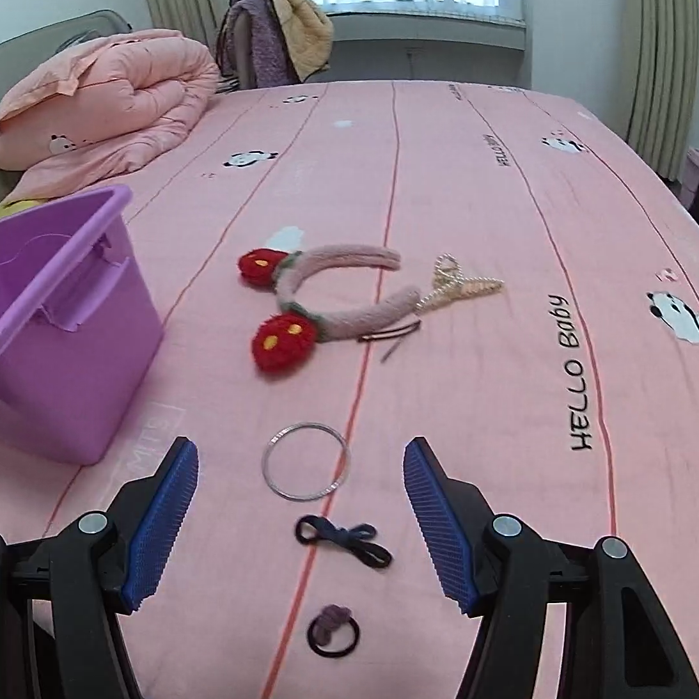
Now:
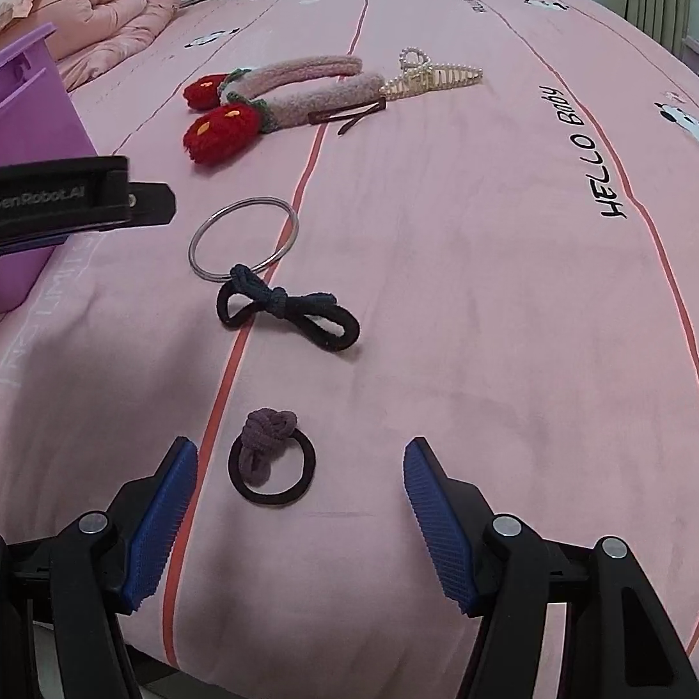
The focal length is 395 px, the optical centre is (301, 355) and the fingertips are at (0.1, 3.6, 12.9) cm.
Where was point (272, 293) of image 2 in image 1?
[338, 532]
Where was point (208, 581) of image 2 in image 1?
out of view
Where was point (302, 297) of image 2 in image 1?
[355, 530]
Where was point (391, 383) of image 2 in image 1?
[409, 589]
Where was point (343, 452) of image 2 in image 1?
[377, 630]
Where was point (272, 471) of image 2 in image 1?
[332, 637]
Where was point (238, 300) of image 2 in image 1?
[309, 528]
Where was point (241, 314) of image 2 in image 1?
[312, 538]
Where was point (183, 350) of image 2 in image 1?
[267, 553]
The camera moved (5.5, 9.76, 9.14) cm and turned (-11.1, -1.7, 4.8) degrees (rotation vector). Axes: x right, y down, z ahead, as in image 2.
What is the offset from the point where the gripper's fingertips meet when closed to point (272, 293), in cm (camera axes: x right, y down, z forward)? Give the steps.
In image 1: (338, 532)
Lens distortion: too large to triangulate
Estimated depth ~ 17.9 cm
Right of the camera = (x - centre x) * depth / focal length = (272 - 301) * 17.9 / 395 = -1.3 cm
Down from the camera = (y - centre y) * depth / focal length = (293 - 355) * 17.9 / 395 = -2.8 cm
Offset = (right, down, depth) - fingertips = (-1.3, -2.8, 17.9) - (0.1, 3.6, 12.9) = (-1.4, -6.4, 5.0) cm
Between the fingers? no
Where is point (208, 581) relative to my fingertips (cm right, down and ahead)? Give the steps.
In image 1: out of view, so can't triangulate
Estimated depth ~ 14.0 cm
Right of the camera ~ -3.8 cm
Down from the camera ~ 9.3 cm
Offset = (right, down, depth) - fingertips = (-3.8, 9.3, 14.0) - (0.1, 3.6, 12.9) = (-3.9, 5.7, 1.1) cm
Between the fingers? no
